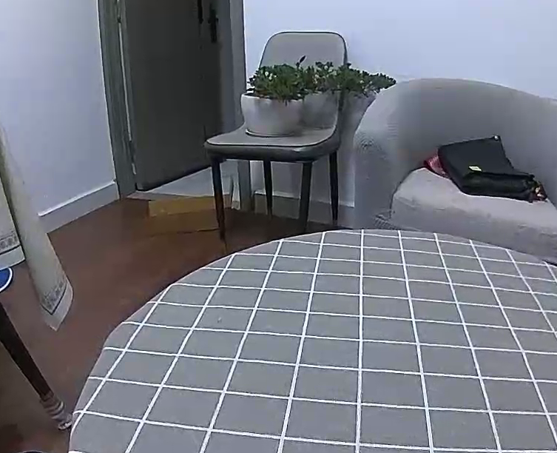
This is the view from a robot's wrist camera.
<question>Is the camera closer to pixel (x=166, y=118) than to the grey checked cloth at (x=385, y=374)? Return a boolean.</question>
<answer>false</answer>
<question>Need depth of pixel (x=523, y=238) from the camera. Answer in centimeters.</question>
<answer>102.7 cm</answer>
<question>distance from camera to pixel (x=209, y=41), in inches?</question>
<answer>113.2 in</answer>
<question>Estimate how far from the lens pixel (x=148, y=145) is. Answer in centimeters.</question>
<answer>259.7 cm</answer>
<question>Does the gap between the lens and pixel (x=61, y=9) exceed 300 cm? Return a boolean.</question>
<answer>false</answer>
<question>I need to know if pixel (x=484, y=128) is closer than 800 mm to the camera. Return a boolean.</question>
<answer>false</answer>
